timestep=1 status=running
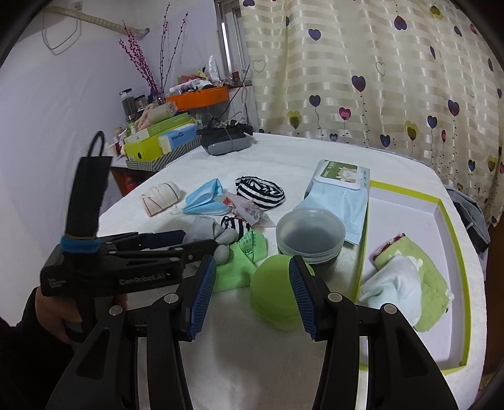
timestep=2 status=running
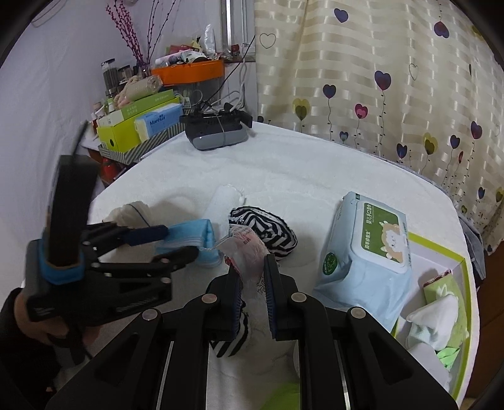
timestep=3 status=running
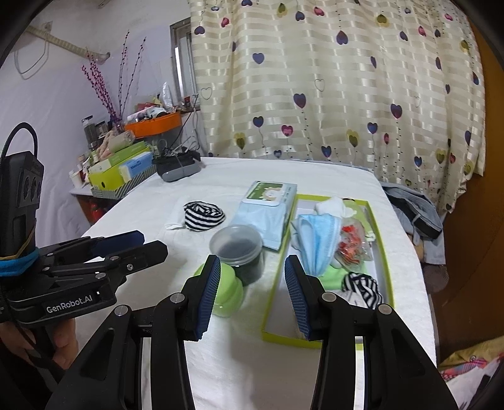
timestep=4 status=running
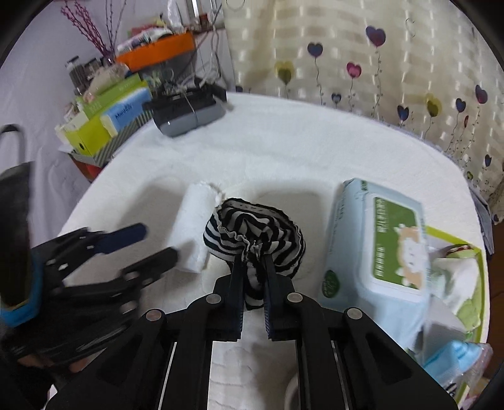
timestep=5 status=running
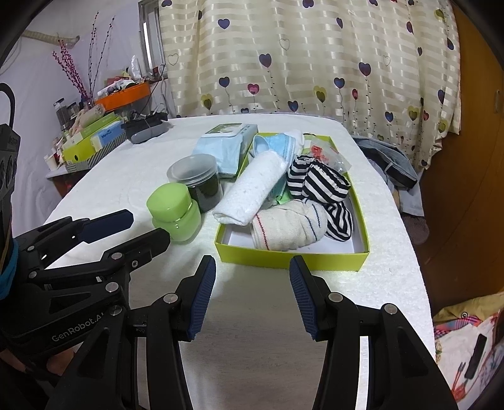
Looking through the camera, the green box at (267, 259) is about 18.0 centimetres away.
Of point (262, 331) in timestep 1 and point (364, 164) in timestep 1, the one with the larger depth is point (364, 164) in timestep 1.
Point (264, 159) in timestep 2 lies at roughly 37.6 centimetres from the camera.
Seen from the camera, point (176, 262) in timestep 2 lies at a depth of 16.0 centimetres.
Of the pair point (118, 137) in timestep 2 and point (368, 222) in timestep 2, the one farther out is point (118, 137) in timestep 2.
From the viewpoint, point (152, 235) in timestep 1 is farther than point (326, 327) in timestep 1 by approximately 14.8 centimetres.
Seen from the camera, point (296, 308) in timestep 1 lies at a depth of 12.7 centimetres.
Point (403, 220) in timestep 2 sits 18.1 centimetres from the camera.
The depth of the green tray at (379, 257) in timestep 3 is 23.9 centimetres.
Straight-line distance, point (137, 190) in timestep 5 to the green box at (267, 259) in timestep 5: 29.0 centimetres.
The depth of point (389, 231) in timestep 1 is 22.8 centimetres.
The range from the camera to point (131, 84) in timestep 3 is 76.6 centimetres.
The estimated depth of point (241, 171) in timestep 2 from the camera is 34.9 centimetres.
